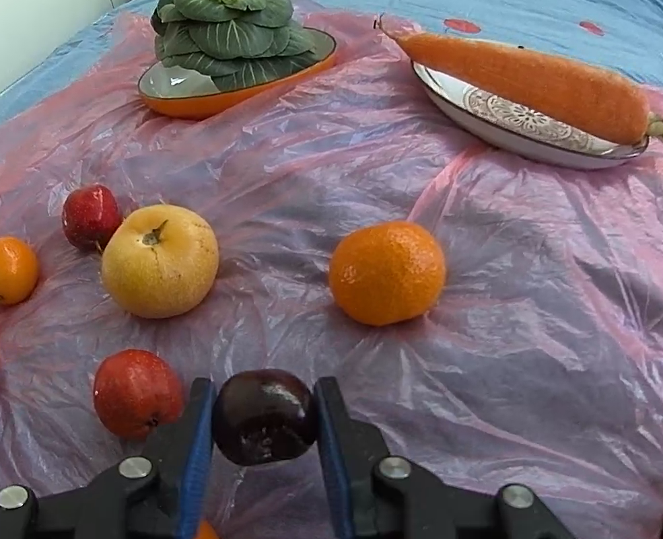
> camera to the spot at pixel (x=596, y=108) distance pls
0.219 m.
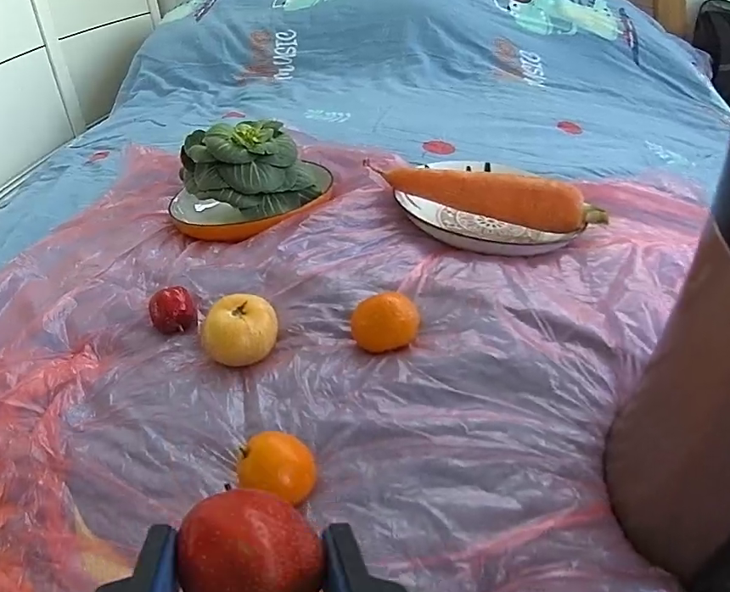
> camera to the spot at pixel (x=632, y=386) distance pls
0.315 m.
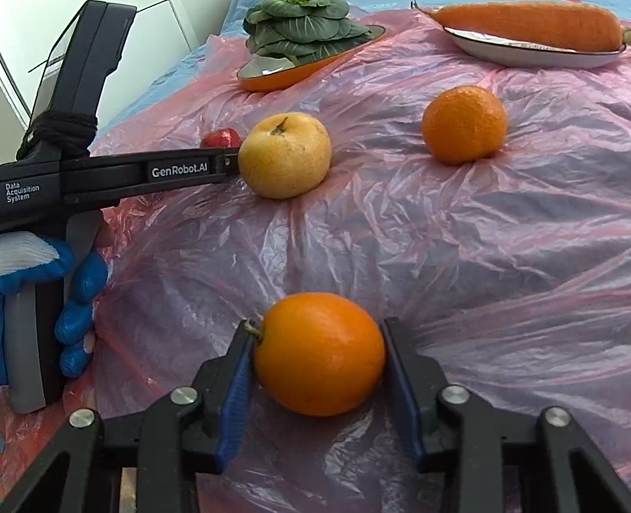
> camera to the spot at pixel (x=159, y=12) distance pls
0.953 m.
